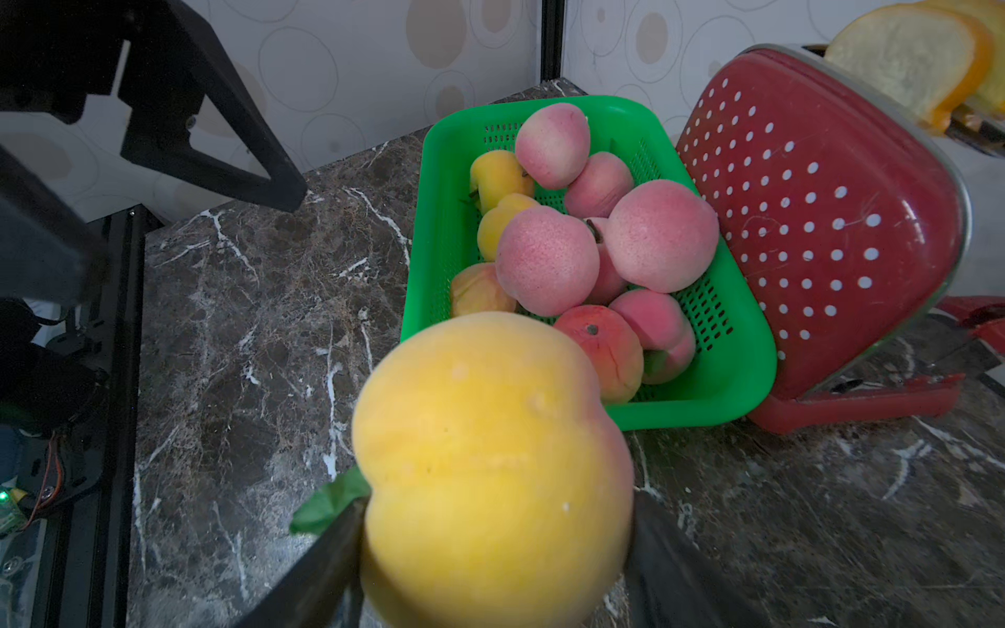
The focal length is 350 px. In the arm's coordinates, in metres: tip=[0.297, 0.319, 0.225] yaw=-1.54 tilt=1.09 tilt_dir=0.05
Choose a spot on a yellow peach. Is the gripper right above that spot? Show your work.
Yellow peach: at (489, 461)
Going straight down, the gripper lands at: (502, 512)
Error right in the image ≈ -0.001 m
Error up in the image ≈ 0.004 m
Image right, in the arm's axes = (cos(yaw), sin(yaw)) = (cos(-1.54), sin(-1.54)) = (0.031, -1.000)
Image up, in the arm's axes = (-sin(yaw), cos(yaw)) = (1.000, 0.031)
Move = error right × image right + error up × image up = -0.001 × (0.031, -1.000) + 0.004 × (1.000, 0.031) = (0.004, 0.001) m
Target = tip + move = (0.297, 0.319) + (0.004, 0.001) = (0.301, 0.320) m
Distance to move = √(0.004² + 0.001²) = 0.004 m
Lined up (within 0.02 m)? 0.004 < 0.02, so yes
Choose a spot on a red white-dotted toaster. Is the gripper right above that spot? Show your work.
Red white-dotted toaster: at (815, 217)
Going straight down, the gripper lands at: (502, 512)
Error right in the image ≈ 0.195 m
Error up in the image ≈ 0.162 m
Image right, in the arm's axes = (cos(yaw), sin(yaw)) = (cos(-1.54), sin(-1.54)) = (0.031, -1.000)
Image up, in the arm's axes = (-sin(yaw), cos(yaw)) = (1.000, 0.031)
Move = error right × image right + error up × image up = 0.195 × (0.031, -1.000) + 0.162 × (1.000, 0.031) = (0.168, -0.190) m
Target = tip + move = (0.297, 0.319) + (0.168, -0.190) = (0.465, 0.129) m
Distance to move = √(0.168² + (-0.190)²) = 0.254 m
Lined up (within 0.02 m)? 0.254 ≥ 0.02, so no
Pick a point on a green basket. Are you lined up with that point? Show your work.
Green basket: at (754, 353)
Going straight down, the gripper lands at: (502, 512)
Error right in the image ≈ 0.169 m
Error up in the image ≈ 0.108 m
Image right, in the arm's axes = (cos(yaw), sin(yaw)) = (cos(-1.54), sin(-1.54)) = (0.031, -1.000)
Image up, in the arm's axes = (-sin(yaw), cos(yaw)) = (1.000, 0.031)
Move = error right × image right + error up × image up = 0.169 × (0.031, -1.000) + 0.108 × (1.000, 0.031) = (0.113, -0.166) m
Target = tip + move = (0.297, 0.319) + (0.113, -0.166) = (0.410, 0.153) m
Distance to move = √(0.113² + (-0.166)²) = 0.201 m
Lined up (within 0.02 m)? 0.201 ≥ 0.02, so no
